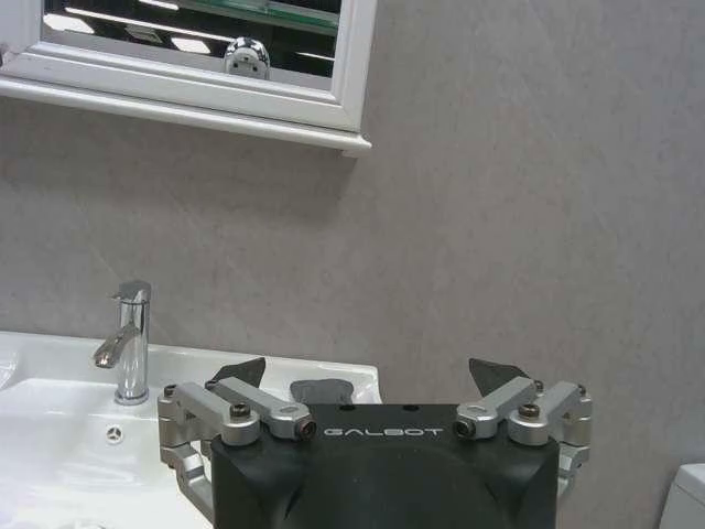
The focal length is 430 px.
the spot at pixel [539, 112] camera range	751 mm
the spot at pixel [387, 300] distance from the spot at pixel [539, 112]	425 mm
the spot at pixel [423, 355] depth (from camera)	805 mm
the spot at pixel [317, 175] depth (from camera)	725 mm
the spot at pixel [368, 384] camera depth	748 mm
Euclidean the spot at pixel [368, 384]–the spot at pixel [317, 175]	368 mm
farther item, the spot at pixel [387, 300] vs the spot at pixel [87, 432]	the spot at pixel [387, 300]
